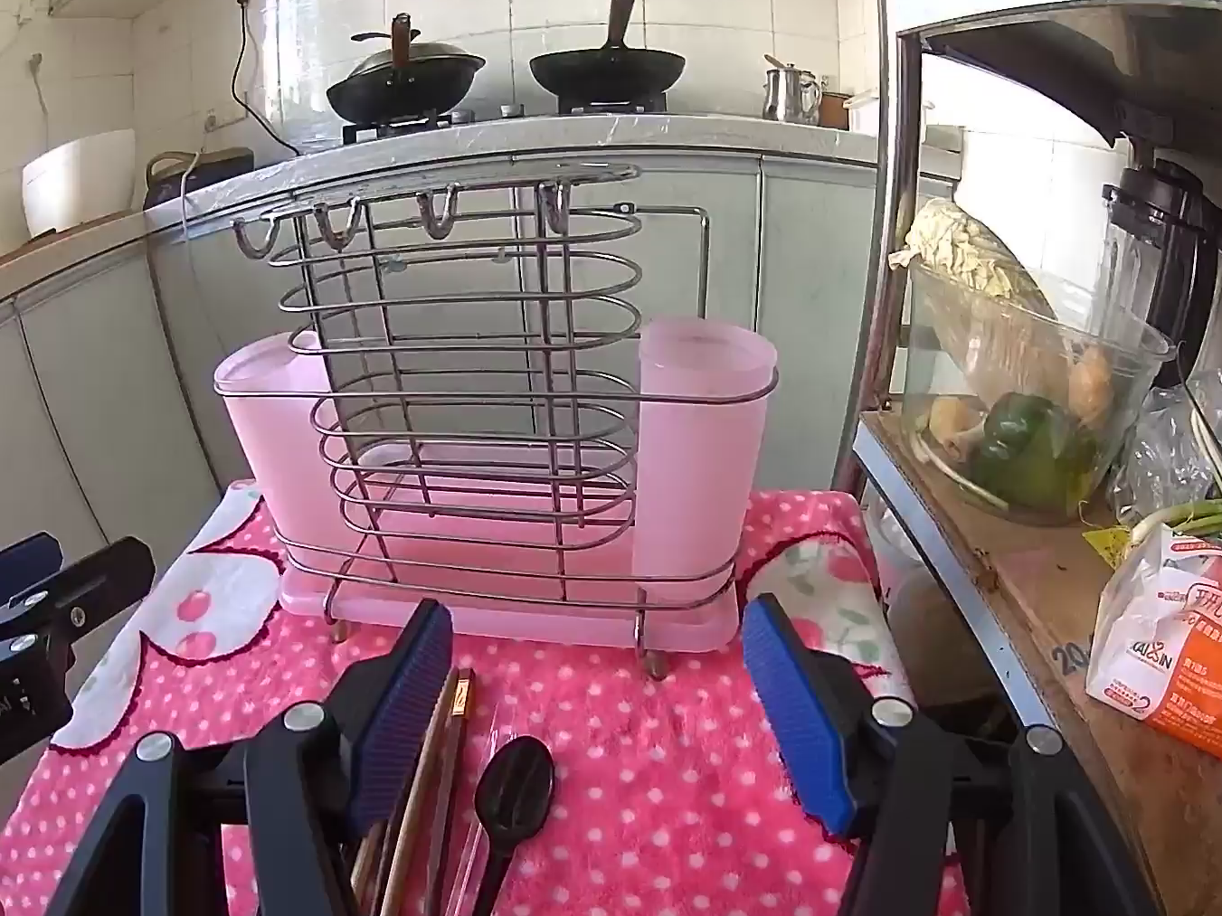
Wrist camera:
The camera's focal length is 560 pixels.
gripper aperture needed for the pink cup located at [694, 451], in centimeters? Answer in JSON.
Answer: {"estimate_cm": 5.1}
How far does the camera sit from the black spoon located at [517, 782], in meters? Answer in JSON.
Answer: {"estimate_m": 0.217}
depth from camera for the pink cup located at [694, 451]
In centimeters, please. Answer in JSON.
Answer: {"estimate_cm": 22.6}
